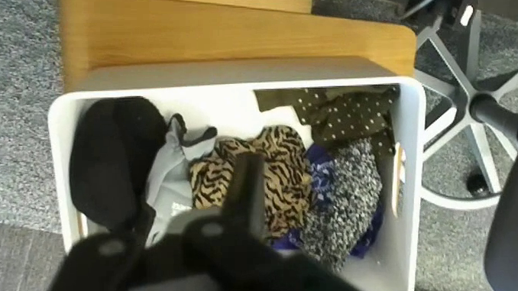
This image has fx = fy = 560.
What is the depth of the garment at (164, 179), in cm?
70.0
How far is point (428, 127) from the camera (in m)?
1.42
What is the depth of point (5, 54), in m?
1.31
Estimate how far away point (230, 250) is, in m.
0.11
